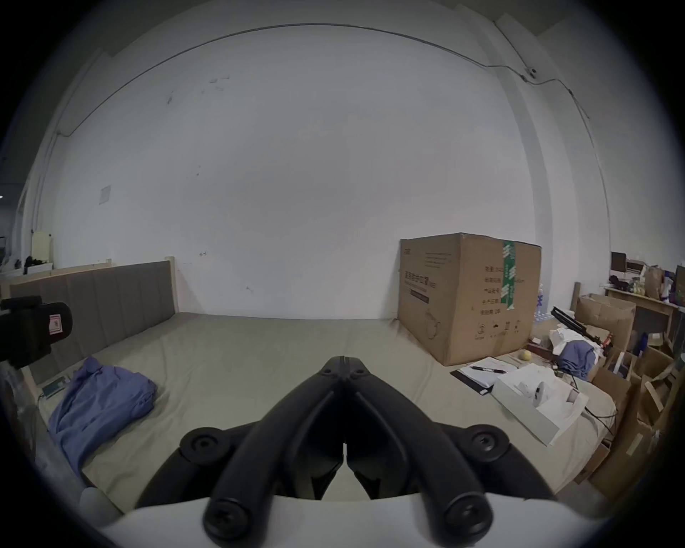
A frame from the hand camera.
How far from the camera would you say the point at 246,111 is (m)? 1.003 metres or so.
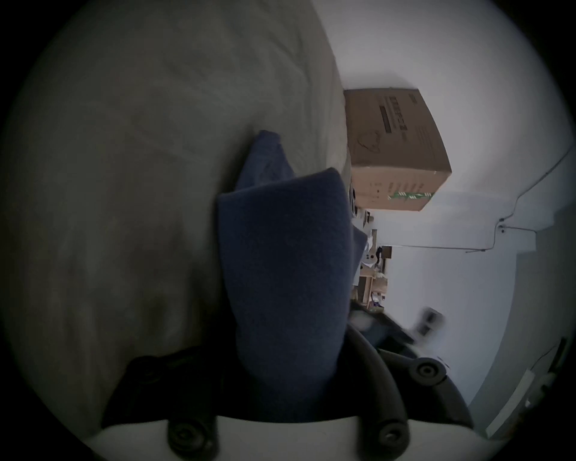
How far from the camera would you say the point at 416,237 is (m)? 2.452 metres or so.
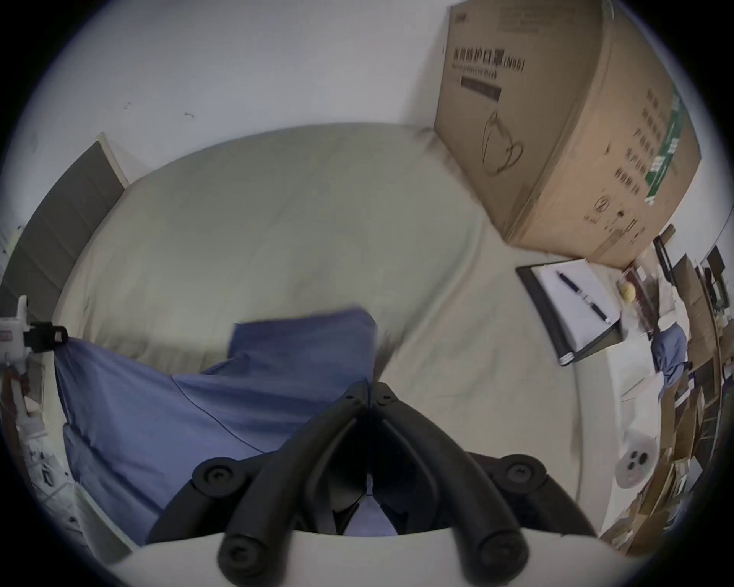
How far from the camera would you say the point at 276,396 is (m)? 0.183 metres or so.
